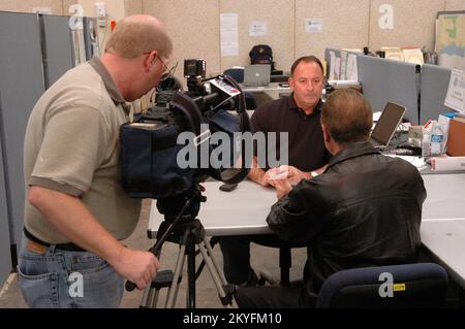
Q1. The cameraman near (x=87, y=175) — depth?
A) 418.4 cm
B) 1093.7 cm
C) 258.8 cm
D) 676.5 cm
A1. C) 258.8 cm

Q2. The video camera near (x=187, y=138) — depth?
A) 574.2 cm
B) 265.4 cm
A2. B) 265.4 cm

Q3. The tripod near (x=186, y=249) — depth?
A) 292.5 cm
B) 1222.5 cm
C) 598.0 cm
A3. A) 292.5 cm

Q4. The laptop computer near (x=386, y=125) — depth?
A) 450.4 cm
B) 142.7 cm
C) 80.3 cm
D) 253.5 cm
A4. A) 450.4 cm

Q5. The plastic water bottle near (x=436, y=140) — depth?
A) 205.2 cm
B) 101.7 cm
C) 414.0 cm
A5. C) 414.0 cm

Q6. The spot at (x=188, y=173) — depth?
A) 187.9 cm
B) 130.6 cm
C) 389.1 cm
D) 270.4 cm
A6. D) 270.4 cm

